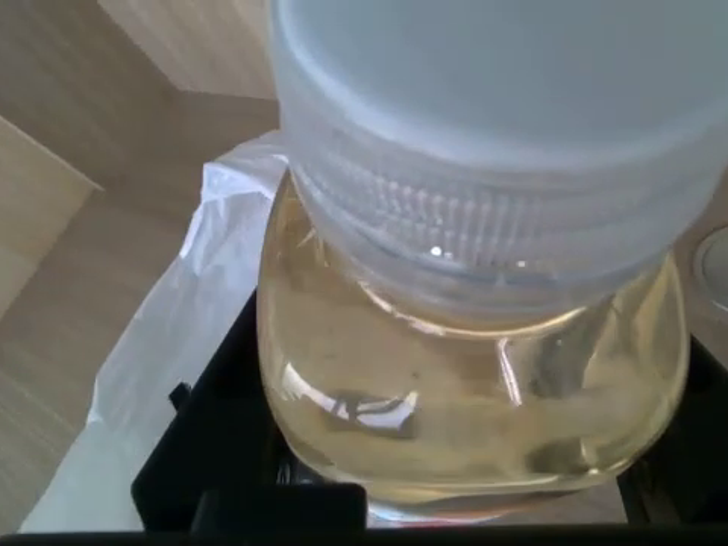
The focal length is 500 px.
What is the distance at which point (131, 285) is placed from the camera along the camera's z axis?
0.449 meters

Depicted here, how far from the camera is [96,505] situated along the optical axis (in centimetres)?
29.2

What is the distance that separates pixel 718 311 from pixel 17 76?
0.552 m

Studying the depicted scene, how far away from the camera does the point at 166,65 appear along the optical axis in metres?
0.515

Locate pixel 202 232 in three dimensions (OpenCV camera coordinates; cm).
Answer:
(-10.5, -2.7, 33.2)

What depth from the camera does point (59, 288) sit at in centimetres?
48.1

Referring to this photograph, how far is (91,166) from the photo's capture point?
504 mm

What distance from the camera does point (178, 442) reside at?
81mm

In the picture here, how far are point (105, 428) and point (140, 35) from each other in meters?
0.368

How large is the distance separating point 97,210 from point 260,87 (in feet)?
0.696

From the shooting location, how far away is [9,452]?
15.86 inches

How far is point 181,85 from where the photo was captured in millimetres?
541

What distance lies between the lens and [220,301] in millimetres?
349

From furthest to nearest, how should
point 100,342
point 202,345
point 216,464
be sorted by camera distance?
point 100,342 → point 202,345 → point 216,464

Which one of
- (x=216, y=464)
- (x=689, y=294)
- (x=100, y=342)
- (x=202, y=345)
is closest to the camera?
(x=216, y=464)

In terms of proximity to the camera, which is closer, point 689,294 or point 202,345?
point 689,294

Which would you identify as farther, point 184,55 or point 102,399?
point 184,55

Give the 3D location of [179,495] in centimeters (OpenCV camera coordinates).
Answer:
(-2.7, 3.3, 7.5)

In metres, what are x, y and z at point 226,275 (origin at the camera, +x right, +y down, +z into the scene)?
(-0.093, 0.001, 0.345)

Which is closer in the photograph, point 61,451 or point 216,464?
point 216,464

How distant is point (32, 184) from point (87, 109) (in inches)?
3.42

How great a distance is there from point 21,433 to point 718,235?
1.726 feet
